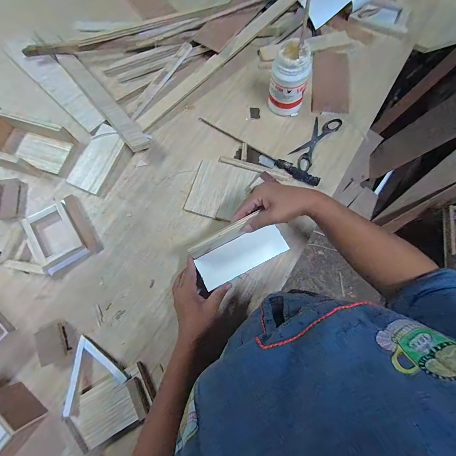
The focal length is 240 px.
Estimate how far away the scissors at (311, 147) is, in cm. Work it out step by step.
Opposite edges: (336, 118), (299, 168)
Real span across the line of sight ≈ 14.6 cm
Span in the image = √((336 - 299)² + (168 - 118)²) = 62 px
Depth = focal length · real span / span in the image = 240 · 14.6 / 62 = 56.5 cm
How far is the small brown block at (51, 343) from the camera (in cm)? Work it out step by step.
Opposite edges: (49, 323), (57, 362)
Real span across the line of sight ≈ 7.2 cm
Span in the image = √((57 - 49)² + (362 - 323)²) = 40 px
Depth = focal length · real span / span in the image = 240 · 7.2 / 40 = 43.2 cm
